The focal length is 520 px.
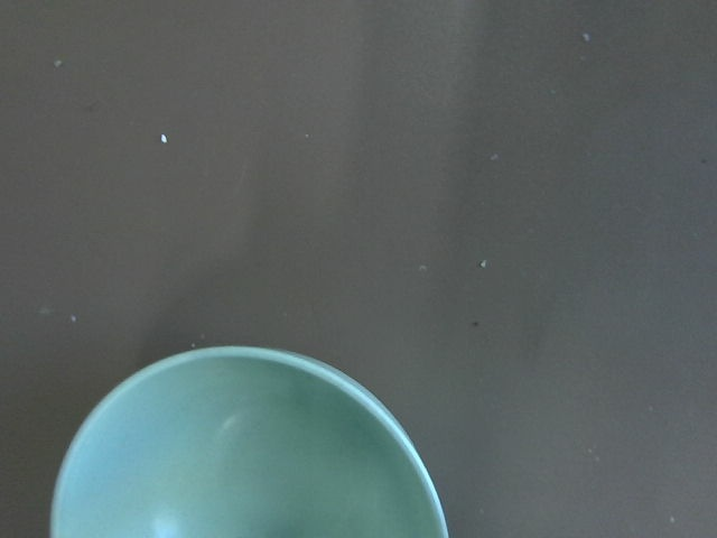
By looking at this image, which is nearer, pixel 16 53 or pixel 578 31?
pixel 578 31

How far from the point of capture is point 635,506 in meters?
0.218

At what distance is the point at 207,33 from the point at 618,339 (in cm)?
22.6

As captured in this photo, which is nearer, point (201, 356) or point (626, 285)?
point (201, 356)

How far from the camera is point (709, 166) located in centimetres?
21.0

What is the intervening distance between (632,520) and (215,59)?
273mm

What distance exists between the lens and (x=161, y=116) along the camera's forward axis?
241 millimetres

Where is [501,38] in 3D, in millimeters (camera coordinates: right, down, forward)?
(61, -97, 220)

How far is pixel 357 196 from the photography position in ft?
0.754

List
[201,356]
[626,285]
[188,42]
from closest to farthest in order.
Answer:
[201,356] < [626,285] < [188,42]

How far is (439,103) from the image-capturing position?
224 millimetres

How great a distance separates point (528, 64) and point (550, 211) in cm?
6.3

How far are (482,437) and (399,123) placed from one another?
14.2 centimetres

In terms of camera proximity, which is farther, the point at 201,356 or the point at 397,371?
the point at 397,371

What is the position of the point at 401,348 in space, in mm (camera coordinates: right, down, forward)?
(19, 36, 229)

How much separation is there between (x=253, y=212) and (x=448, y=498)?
6.09 inches

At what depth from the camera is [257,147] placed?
0.772ft

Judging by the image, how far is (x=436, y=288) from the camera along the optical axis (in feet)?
0.742

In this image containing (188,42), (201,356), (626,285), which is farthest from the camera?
(188,42)

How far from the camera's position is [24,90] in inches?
9.83

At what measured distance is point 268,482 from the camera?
0.696ft

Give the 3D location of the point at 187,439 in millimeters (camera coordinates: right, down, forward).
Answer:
(-68, 69, 205)

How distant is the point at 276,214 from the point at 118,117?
90 mm
